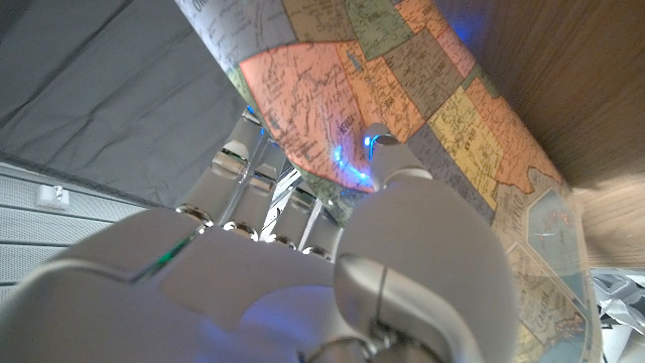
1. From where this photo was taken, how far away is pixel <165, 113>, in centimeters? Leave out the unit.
66.7
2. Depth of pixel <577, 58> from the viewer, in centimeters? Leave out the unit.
21.0
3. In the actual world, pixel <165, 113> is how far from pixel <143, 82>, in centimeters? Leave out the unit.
9.5
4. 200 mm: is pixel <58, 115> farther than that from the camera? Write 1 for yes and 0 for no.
1
